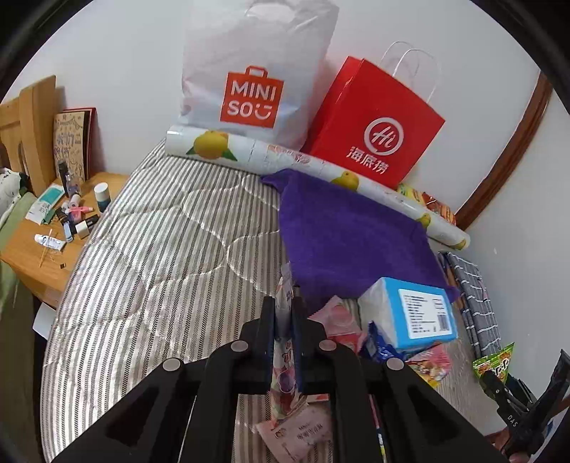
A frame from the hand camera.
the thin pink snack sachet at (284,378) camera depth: 107 millimetres
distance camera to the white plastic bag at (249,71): 248 millimetres
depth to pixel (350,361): 63 millimetres
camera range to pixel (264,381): 60 millimetres
